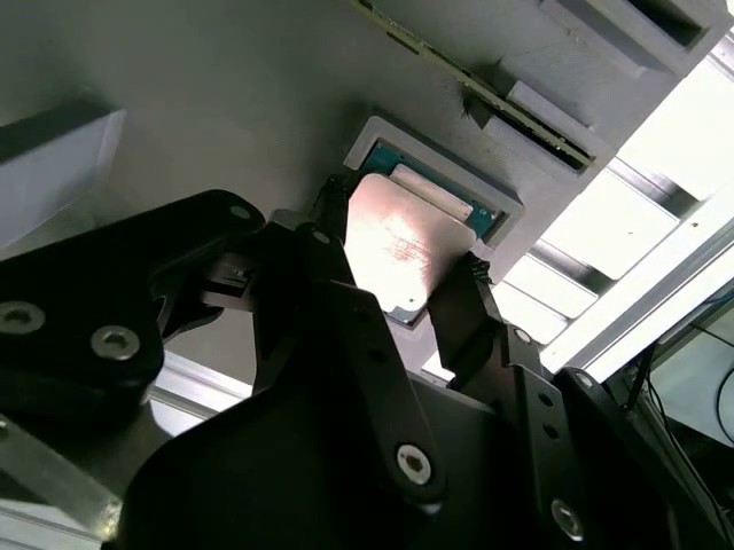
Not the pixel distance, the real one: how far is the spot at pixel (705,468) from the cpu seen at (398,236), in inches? 72 inches.
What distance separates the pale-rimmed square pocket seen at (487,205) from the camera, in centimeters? 14 centimeters.
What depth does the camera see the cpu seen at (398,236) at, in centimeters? 14 centimeters.
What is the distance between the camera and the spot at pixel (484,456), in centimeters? 8 centimeters.
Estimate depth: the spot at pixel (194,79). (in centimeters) 14 centimeters.
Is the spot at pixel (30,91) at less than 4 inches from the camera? No.
